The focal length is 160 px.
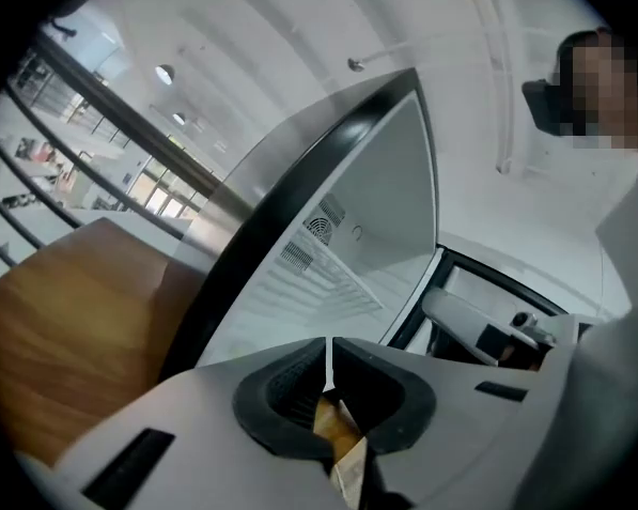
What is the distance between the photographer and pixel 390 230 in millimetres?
455

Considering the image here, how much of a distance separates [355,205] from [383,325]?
35.4 centimetres

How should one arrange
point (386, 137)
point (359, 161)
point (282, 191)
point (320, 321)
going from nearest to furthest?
point (282, 191)
point (386, 137)
point (359, 161)
point (320, 321)

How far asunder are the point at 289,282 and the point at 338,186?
0.29 meters

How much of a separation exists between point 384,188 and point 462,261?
302 millimetres

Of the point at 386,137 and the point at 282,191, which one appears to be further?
the point at 386,137

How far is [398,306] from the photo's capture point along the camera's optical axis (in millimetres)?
407

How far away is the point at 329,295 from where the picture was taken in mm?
541

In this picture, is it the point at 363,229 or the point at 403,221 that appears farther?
the point at 363,229

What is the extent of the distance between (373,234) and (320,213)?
0.23 meters

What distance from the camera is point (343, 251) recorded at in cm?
52.2

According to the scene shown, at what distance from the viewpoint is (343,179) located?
376 millimetres

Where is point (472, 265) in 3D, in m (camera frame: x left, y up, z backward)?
(-0.415, -0.025, -0.332)

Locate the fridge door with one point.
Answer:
(306, 192)

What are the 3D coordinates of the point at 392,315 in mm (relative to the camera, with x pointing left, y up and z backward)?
(-203, -169, -404)

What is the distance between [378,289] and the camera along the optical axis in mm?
459

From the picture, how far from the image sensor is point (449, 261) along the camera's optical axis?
37.5 centimetres

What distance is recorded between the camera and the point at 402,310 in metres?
0.40
